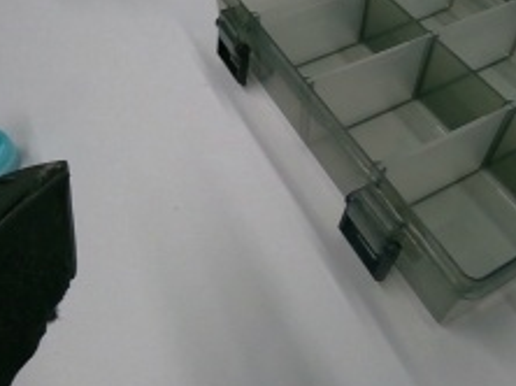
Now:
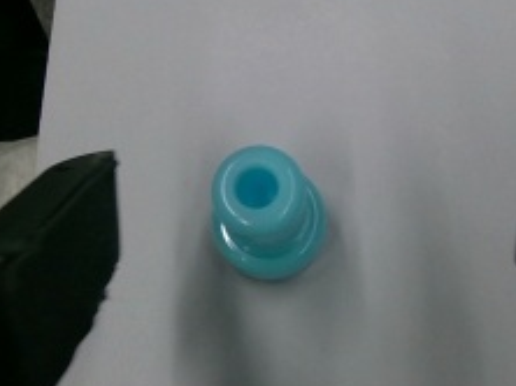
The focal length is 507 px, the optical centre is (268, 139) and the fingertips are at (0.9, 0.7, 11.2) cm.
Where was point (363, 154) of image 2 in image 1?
[37, 120]
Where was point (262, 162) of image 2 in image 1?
out of view
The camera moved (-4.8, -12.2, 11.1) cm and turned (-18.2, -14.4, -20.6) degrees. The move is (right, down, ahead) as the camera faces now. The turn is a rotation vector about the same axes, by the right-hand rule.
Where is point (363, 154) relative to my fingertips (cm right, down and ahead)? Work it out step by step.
In image 1: (37, 120)
Lens distortion: small
Without the rotation = (37, 120) rotated by (18.2, 14.4, 20.6) degrees = (213, -99)
Parallax in y = -99 - 154 = -253 px
Pixels from centre = -99 - 139 = -238 px
Depth = (focal length * move down - pixels from centre * move ahead) / parallax = (507 * (-12.2) - (-238) * 11.1) / (-253) = (-6185.4 - (-2641.8)) / (-253) = -3543.6 / (-253) = 14.0 cm
Right of the camera = (x - centre x) * depth / focal length = (363 - 268) * 14.0 / 507 = 2.6 cm
Down from the camera = (y - centre y) * depth / focal length = (154 - 139) * 14.0 / 507 = 0.4 cm
From the fingertips = (right, down, depth) - fingertips = (2.6, 0.4, 14.0) - (0.9, 0.7, 11.2) = (1.7, -0.3, 2.8) cm
Between the fingers? no
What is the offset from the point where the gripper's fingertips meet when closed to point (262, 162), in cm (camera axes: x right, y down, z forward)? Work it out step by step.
In image 1: out of view, so can't triangulate
Depth ≈ 9.4 cm
Right of the camera = (x - centre x) * depth / focal length = (262 - 268) * 9.4 / 507 = -0.1 cm
Down from the camera = (y - centre y) * depth / focal length = (162 - 139) * 9.4 / 507 = 0.4 cm
From the fingertips = (right, down, depth) - fingertips = (-0.1, 0.4, 9.4) - (0.9, 0.7, 11.2) = (-1.0, -0.3, -1.8) cm
Between the fingers? yes
